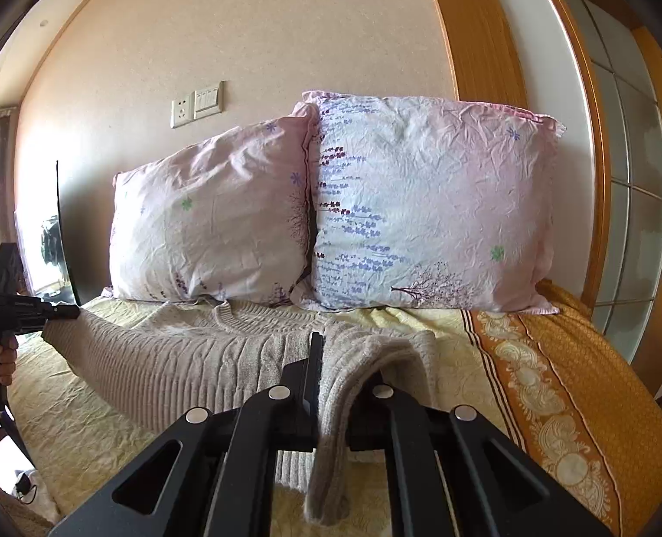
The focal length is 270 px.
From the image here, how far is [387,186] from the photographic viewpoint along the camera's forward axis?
0.379 metres

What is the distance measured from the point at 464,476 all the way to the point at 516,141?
452 millimetres

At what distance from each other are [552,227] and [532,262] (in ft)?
0.294

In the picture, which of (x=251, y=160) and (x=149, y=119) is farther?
(x=149, y=119)

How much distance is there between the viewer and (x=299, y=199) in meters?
0.455

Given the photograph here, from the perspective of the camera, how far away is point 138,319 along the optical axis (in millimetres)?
438

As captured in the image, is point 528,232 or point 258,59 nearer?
point 528,232

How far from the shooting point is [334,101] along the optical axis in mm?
417

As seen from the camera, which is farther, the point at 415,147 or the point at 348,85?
the point at 348,85

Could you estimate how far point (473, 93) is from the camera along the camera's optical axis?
375 mm

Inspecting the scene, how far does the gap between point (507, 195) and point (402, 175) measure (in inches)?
6.45

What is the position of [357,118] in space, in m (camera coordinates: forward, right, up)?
(0.392, 0.044, 0.248)

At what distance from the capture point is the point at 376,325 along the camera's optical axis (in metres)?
0.399

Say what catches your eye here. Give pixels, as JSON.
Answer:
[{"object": "wooden-framed glass partition", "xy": [626, 186]}, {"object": "sweater", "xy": [193, 351]}]

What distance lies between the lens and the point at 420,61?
0.386m

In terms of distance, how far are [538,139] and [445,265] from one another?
0.954 feet

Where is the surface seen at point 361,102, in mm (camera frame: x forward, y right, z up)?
(391, 52, 282)

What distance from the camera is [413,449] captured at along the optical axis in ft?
0.166
